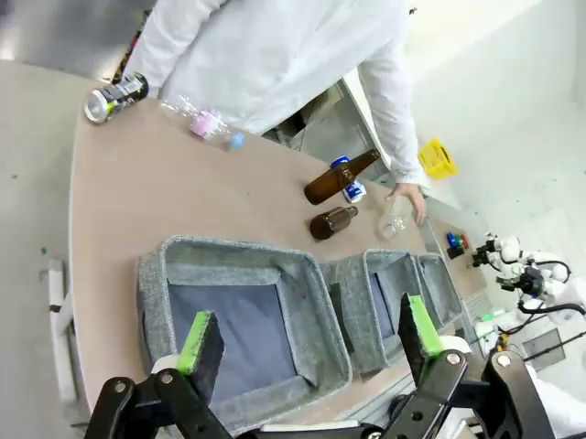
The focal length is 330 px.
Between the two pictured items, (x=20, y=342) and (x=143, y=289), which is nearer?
(x=143, y=289)

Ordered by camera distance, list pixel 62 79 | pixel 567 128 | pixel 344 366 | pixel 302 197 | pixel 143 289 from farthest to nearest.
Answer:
1. pixel 567 128
2. pixel 62 79
3. pixel 302 197
4. pixel 344 366
5. pixel 143 289

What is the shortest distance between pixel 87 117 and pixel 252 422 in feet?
1.555

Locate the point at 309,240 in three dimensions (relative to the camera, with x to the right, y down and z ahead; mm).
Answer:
(32, 34, 680)

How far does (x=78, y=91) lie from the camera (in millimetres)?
1372

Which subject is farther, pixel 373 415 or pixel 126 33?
pixel 126 33

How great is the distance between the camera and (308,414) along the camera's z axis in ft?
1.526

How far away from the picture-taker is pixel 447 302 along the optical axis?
1041mm

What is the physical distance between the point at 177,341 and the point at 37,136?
1.348 meters

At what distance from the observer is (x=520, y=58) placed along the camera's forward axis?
69.96 inches

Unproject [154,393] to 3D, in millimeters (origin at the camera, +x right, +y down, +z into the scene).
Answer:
(-44, 53, 89)

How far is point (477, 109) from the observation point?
7.580 feet

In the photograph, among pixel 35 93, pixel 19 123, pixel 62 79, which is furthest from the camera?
pixel 62 79

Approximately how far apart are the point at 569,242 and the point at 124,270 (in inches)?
145.35

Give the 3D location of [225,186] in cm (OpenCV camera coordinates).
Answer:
(-12.0, -6.8, 57.7)

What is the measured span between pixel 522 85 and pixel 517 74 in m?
0.186

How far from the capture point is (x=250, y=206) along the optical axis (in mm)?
600

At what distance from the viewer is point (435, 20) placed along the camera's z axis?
73.67 inches

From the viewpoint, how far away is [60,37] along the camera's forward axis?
4.539 feet

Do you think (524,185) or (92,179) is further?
(524,185)

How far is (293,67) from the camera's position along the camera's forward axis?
610 millimetres

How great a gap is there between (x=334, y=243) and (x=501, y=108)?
98.81 inches

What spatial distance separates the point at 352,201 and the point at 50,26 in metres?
2.019
